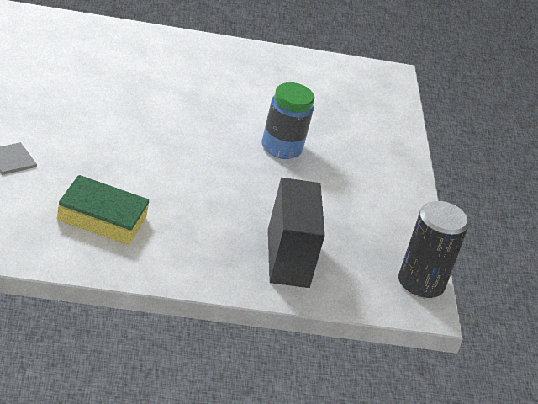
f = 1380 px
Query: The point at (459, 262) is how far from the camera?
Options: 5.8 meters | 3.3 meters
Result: 3.3 meters
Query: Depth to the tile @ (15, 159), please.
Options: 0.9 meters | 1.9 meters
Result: 1.9 meters
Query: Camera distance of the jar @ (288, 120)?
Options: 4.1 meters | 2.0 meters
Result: 2.0 meters
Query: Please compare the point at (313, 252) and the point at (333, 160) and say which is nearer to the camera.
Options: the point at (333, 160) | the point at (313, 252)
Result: the point at (313, 252)
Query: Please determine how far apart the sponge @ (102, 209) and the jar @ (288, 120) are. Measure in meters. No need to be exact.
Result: 0.3 meters.
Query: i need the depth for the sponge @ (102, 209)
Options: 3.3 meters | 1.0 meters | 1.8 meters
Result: 1.8 meters
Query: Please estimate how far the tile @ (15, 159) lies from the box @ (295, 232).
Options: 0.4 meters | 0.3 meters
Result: 0.4 meters
